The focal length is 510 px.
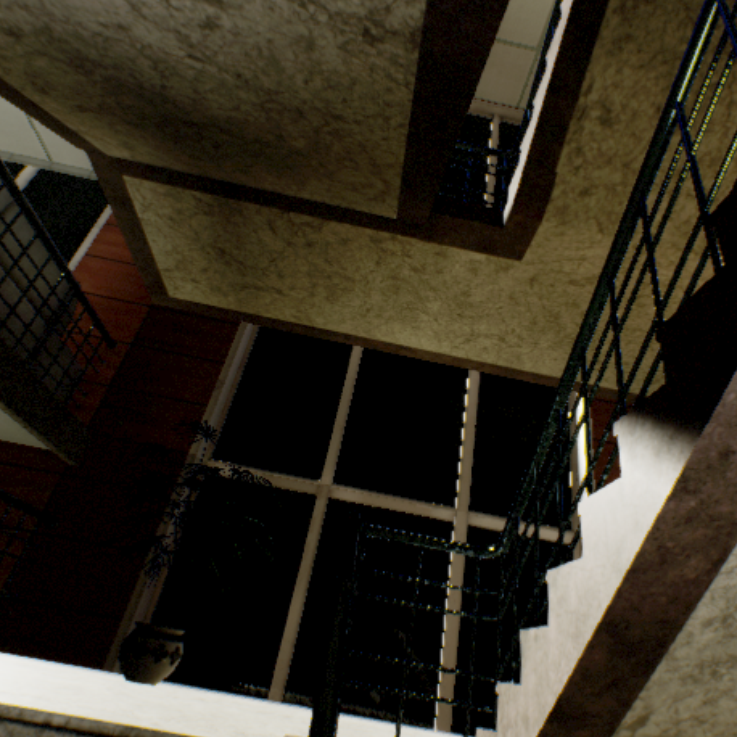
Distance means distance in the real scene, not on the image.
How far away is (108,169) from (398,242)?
2.39 metres

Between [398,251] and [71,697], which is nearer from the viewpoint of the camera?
[71,697]

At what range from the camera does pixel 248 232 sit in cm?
452

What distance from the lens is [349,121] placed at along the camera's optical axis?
2377mm

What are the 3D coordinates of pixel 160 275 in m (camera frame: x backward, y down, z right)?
(-5.37, -0.97, -2.11)

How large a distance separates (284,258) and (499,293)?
2.00 metres

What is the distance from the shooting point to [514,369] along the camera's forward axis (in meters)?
5.63

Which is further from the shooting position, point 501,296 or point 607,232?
point 501,296

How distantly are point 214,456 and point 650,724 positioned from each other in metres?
4.38

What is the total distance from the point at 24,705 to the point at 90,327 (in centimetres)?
422

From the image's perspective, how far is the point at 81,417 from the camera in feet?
17.0

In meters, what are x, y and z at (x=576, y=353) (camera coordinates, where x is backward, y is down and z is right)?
(-2.17, -0.07, 0.91)

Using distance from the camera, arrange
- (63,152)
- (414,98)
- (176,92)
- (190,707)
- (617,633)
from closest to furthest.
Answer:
(617,633)
(414,98)
(176,92)
(190,707)
(63,152)

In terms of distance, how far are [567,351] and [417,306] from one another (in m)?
1.63

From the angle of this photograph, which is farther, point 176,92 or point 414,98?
point 176,92

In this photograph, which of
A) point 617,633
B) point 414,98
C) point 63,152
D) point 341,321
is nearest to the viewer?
point 617,633

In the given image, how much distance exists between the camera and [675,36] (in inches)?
122

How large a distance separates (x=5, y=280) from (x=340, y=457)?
3.18 m

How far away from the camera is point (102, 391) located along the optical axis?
17.5ft

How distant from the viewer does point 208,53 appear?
6.74 ft

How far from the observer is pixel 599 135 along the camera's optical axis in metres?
3.43

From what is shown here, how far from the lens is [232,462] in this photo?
529 cm

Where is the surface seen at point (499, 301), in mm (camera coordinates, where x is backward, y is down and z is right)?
(-4665, -635, 1225)
